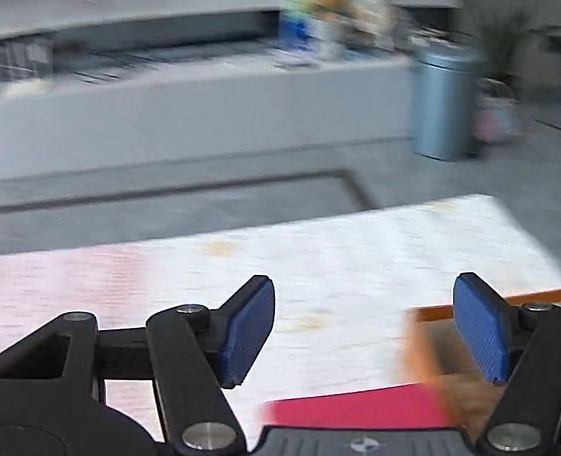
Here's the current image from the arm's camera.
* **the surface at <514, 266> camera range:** 63 cm
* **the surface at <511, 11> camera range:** 201 cm
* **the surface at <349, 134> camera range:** 193 cm
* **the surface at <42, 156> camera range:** 176 cm
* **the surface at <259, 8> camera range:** 187 cm
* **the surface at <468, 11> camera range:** 199 cm
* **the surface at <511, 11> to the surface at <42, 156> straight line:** 205 cm
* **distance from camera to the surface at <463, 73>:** 165 cm
